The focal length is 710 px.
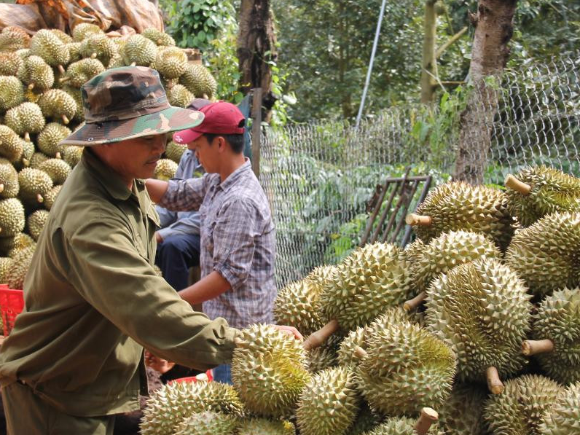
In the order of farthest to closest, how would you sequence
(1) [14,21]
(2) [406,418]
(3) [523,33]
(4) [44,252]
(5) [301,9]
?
(5) [301,9]
(3) [523,33]
(1) [14,21]
(4) [44,252]
(2) [406,418]

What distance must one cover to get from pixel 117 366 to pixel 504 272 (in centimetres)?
146

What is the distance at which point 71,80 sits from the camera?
6.47 metres

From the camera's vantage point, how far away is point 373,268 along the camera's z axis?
7.24 ft

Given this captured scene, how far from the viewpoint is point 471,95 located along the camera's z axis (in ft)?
14.9

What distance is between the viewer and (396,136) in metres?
5.65

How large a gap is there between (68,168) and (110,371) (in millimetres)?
3763

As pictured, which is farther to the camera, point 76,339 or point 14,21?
point 14,21

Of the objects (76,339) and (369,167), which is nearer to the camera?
(76,339)

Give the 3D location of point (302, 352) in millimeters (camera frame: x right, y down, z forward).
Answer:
(35, 387, 2029)

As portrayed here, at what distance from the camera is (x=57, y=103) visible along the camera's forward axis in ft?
20.7

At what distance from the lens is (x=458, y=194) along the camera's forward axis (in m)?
2.32

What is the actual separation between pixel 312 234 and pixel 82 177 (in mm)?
4437

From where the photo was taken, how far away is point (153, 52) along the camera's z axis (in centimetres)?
677

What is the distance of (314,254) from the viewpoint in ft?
22.2

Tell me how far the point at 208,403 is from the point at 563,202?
4.08 ft

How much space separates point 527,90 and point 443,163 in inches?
42.8

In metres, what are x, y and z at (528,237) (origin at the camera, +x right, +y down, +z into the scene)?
(0.71, 0.06, 2.06)

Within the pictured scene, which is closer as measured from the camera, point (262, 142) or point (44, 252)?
point (44, 252)

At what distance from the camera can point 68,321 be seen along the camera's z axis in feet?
8.22

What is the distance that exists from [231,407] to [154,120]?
3.31 ft

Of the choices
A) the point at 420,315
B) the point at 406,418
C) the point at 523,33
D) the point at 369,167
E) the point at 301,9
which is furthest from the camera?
the point at 301,9

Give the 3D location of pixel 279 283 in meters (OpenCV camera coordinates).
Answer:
(-0.11, 0.70, 7.46)
